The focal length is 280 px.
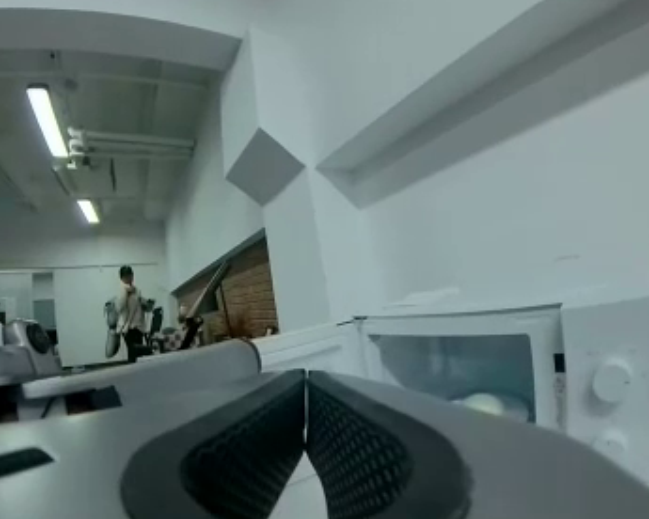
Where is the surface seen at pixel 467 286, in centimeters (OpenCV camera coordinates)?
(37.1, 7.5, 69.7)

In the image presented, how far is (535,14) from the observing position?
1.129 feet

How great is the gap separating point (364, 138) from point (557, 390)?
29.27 inches

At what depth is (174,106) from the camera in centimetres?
248.6

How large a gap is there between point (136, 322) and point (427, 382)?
354.3cm

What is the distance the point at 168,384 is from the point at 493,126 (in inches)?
30.40

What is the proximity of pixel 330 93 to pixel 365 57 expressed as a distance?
0.593ft

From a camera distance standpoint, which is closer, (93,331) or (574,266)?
(574,266)

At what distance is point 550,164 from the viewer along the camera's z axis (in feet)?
1.64

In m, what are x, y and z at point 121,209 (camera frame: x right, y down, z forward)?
(-3.870, -0.897, 4.635)

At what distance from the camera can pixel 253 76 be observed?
2.931 ft

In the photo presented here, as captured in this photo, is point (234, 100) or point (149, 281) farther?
point (149, 281)

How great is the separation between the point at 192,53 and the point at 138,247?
5317 mm

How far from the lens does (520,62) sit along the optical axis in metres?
0.49

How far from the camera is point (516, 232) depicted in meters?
0.58

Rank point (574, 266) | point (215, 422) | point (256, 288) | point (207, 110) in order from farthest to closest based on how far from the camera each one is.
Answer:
point (207, 110), point (256, 288), point (574, 266), point (215, 422)

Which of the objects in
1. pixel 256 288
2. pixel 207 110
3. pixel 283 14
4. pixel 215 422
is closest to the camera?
pixel 215 422

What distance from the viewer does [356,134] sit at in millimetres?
756

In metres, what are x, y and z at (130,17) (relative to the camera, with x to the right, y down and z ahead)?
(-0.729, -0.896, 0.714)

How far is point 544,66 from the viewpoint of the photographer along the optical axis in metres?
0.46

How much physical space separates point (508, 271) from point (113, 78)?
308.4 centimetres

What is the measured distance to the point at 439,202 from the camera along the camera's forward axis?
2.441 ft

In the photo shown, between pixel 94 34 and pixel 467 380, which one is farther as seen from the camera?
pixel 94 34
